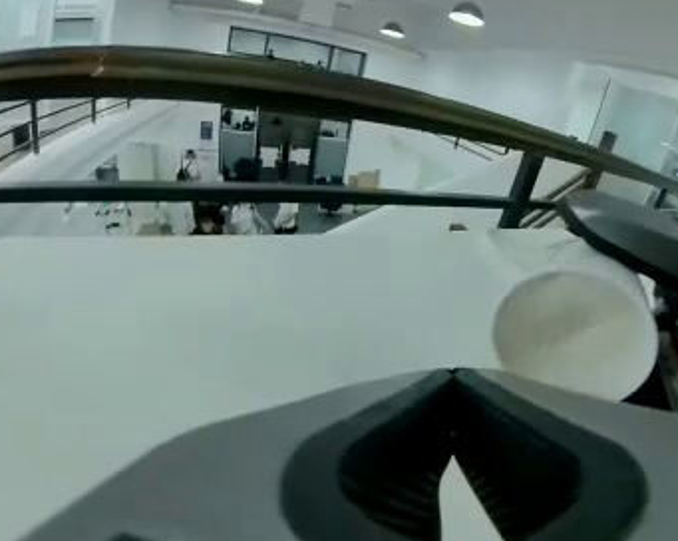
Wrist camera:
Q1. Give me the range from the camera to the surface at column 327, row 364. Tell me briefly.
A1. Estimated at 0.321 m.

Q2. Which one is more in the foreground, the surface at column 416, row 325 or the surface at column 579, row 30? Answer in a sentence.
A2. The surface at column 416, row 325 is closer to the camera.

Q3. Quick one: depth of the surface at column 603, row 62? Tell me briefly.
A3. Somewhere near 2.413 m.

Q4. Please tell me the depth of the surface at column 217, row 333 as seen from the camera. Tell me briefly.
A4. 0.342 m or so.

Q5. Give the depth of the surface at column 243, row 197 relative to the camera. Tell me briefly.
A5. 0.591 m.

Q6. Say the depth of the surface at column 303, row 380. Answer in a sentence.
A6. I'd say 0.304 m.

